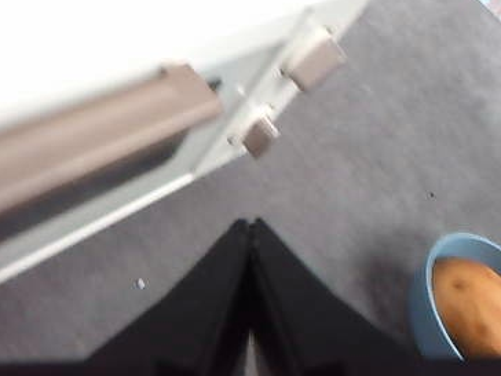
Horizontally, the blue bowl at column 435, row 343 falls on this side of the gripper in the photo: right
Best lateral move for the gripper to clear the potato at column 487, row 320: left.
